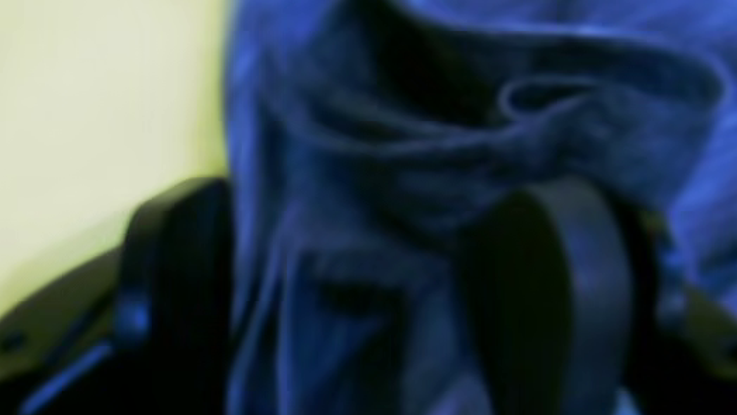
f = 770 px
How far is it from point [338, 158] over to point [407, 176], in centimetres? about 1 cm
How far into the scene is point [402, 182], counting from the camera, in centimetres? about 12 cm
Let me know the depth of point [356, 284]. Give it in centimetres. about 11 cm
how far away is point [114, 190] from the camera in this shot
Give it in centimetres. about 12 cm
Does point [495, 58] lie beyond 20 cm of the camera? no
In this photo, does point [338, 158] lie less than 8 cm from the point the shot was taken from? no
How far away from the viewer does point [407, 176] sit, in centimetres? about 12 cm
